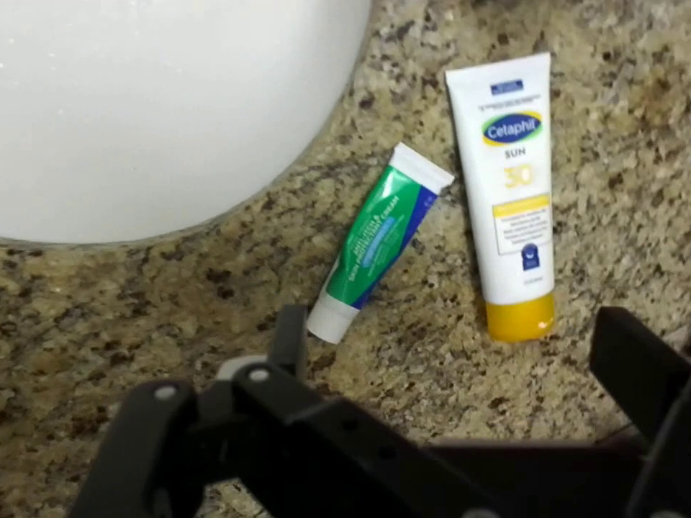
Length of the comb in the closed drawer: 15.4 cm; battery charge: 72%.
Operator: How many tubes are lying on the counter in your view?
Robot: There are two tubes on the counter.
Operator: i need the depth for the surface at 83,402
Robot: approx. 12.0 inches
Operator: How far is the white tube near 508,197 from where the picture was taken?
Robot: approx. 11.5 inches
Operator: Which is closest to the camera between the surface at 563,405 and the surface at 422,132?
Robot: the surface at 422,132
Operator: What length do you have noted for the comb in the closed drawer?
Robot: The comb in the closed drawer is noted as 15.4 cm long.
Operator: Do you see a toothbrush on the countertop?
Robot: No, I don't see a toothbrush on the countertop.
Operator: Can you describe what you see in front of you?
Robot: I see a speckled granite countertop in brown, tan and black, with part of a smooth white basin or dish at the upper left. A small green, blue and white cream tube and a larger white Cetaphil tube with a yellow cap are lying on the counter. Black gripper parts show along the bottom and right edges.
